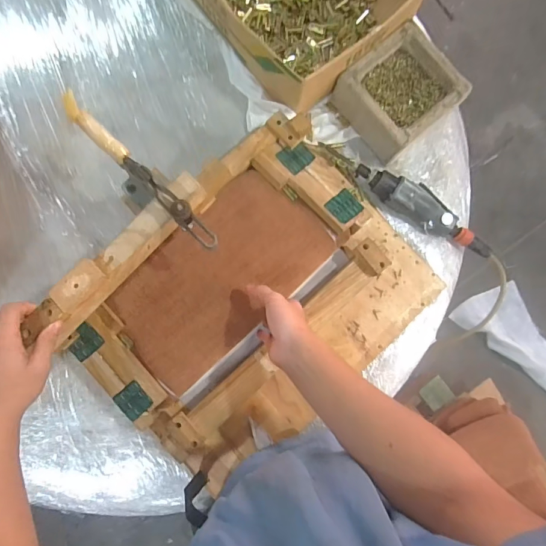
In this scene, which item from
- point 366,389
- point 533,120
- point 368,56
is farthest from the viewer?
point 533,120

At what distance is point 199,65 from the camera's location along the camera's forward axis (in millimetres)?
754

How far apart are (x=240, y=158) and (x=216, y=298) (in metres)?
0.239

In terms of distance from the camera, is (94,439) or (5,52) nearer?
(94,439)

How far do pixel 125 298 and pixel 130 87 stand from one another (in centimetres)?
39.7

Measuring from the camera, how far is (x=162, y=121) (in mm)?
730

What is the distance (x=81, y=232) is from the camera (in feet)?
2.216

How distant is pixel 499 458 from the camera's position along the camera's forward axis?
117.9 centimetres

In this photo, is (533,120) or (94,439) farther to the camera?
(533,120)

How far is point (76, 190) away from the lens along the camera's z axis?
2.257ft

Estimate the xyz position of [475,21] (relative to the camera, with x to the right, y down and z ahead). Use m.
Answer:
(0.842, -1.043, 1.801)

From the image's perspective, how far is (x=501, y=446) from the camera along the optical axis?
1.189 metres

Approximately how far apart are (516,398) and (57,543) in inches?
68.09

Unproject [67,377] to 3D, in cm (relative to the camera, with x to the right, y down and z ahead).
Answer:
(-34.0, 17.4, 62.4)

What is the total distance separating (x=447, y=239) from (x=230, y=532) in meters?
0.614

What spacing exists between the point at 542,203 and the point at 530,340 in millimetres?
574

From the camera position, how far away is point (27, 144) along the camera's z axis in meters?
0.690

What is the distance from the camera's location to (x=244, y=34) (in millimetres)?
655

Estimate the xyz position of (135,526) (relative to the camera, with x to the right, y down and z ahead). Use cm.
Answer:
(-48.7, 89.5, 129.6)

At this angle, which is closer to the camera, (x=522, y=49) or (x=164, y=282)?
(x=164, y=282)

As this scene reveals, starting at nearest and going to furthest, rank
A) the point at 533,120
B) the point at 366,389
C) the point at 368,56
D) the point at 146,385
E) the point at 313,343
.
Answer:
the point at 366,389, the point at 313,343, the point at 146,385, the point at 368,56, the point at 533,120

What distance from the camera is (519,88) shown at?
1.758 m

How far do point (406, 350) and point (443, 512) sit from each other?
1.290ft
